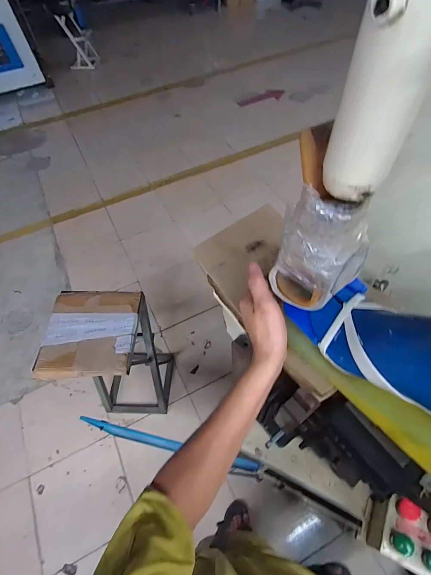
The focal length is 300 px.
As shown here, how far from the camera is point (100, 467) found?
1313 millimetres

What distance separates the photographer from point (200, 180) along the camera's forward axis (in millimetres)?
2244

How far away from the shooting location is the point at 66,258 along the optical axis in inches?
79.10

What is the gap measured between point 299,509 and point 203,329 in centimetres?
93.8

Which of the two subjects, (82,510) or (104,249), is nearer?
(82,510)

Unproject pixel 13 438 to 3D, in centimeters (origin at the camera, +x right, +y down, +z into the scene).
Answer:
(-92.5, 69.7, 137.9)

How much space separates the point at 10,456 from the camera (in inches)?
52.39

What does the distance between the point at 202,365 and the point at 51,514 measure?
34.51 inches

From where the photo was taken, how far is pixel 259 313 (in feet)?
1.27

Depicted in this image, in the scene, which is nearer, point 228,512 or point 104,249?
point 228,512

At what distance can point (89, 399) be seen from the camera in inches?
57.79

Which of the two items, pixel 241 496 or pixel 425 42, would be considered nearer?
pixel 425 42

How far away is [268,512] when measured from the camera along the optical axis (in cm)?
119.1

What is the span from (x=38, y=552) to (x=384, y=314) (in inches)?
60.68

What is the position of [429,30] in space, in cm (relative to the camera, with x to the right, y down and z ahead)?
(12.4, -14.7, 17.8)

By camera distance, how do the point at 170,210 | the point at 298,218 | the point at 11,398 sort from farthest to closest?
the point at 170,210
the point at 11,398
the point at 298,218

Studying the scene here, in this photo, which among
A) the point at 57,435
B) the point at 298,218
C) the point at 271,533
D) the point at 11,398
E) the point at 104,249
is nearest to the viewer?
the point at 298,218

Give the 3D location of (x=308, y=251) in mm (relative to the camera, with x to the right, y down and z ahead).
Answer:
(103, -39, 330)

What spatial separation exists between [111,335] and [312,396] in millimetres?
734

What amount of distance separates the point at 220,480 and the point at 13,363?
5.552ft

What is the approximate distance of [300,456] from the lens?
0.71m

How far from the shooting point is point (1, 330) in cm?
175.0

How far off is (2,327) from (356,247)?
2008mm
